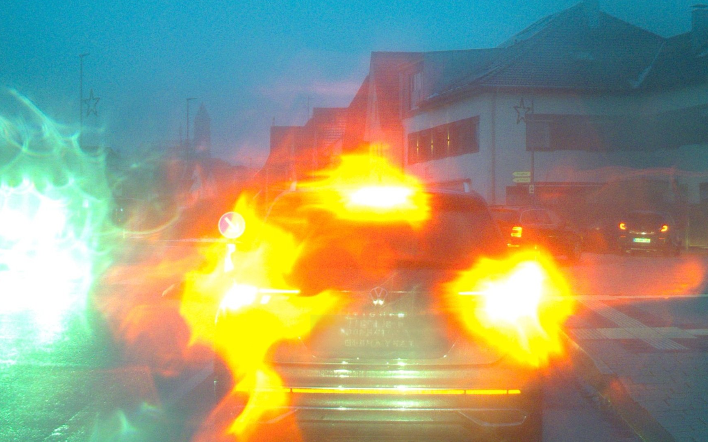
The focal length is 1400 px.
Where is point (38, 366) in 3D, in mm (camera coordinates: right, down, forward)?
(-2888, 1329, 12836)

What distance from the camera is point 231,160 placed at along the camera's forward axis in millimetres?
22297

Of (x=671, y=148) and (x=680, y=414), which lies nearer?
(x=680, y=414)

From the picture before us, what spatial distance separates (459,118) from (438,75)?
5.11 metres

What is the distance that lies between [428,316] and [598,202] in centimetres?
6064

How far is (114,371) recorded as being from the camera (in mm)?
12647

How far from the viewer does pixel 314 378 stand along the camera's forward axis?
7.02m

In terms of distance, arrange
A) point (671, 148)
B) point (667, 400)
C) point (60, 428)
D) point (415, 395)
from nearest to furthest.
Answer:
point (415, 395) → point (60, 428) → point (667, 400) → point (671, 148)

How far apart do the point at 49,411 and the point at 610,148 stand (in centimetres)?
5876

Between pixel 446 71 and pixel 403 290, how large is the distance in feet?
225

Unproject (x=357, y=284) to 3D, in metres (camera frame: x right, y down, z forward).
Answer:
(0.02, 0.32, 7.13)

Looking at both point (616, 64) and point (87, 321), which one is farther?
point (616, 64)

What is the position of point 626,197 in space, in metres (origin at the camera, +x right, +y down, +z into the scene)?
(12.97, -1.11, 66.97)

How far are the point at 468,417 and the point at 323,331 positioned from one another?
840mm

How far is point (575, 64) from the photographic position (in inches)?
2688

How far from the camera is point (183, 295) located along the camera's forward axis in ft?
72.7

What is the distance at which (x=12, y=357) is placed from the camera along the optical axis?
13004 mm

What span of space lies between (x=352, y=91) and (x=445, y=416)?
5.53 feet

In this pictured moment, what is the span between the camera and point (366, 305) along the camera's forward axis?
711cm

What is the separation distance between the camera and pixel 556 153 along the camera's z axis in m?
66.3

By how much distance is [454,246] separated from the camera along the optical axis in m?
7.06

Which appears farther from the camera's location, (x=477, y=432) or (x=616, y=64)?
(x=616, y=64)

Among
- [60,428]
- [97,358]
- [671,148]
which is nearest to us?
[60,428]
